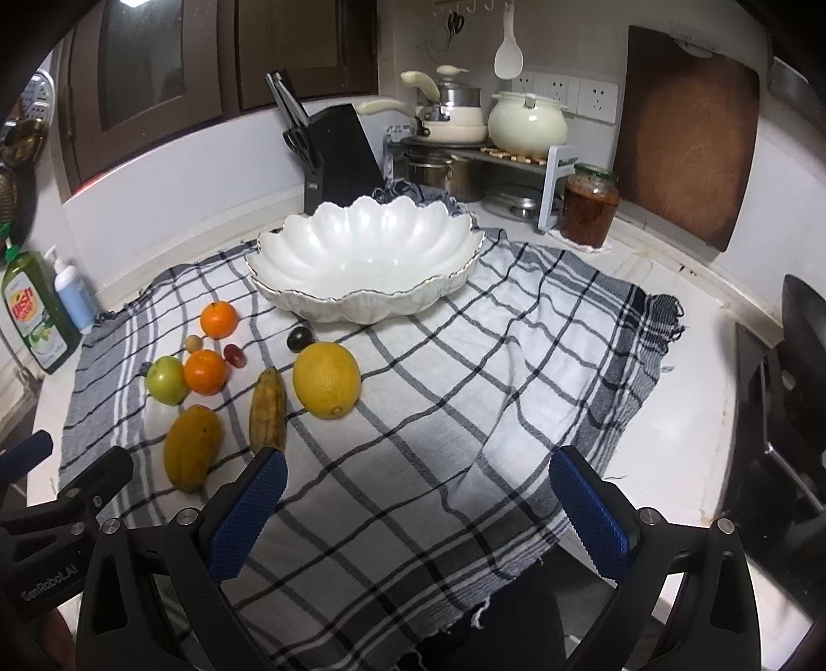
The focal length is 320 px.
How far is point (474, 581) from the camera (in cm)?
21.0
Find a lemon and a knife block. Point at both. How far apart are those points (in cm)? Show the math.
Lemon: at (325, 371), depth ≈ 23.0 cm
Knife block: at (342, 173), depth ≈ 54.2 cm
Difference across the image ≈ 37.7 cm
Depth difference = 54.2 - 23.0 = 31.2 cm
Total distance = √(difference across the image² + depth difference²) = √(37.7² + 31.2²) = 48.9 cm
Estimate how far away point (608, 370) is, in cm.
29.0
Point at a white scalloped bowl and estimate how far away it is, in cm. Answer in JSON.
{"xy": [365, 261], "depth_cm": 43.6}
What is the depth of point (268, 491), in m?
0.089
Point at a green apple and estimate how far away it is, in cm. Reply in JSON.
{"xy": [168, 387], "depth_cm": 23.9}
